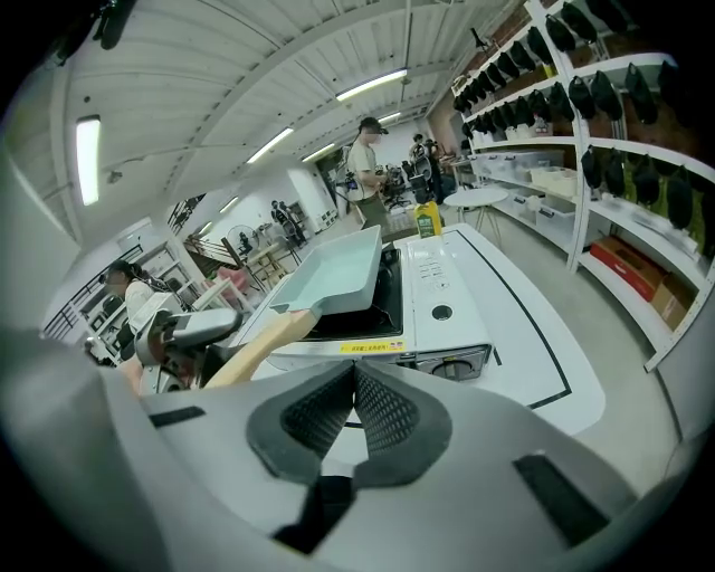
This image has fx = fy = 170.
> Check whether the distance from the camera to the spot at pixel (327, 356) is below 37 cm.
Yes
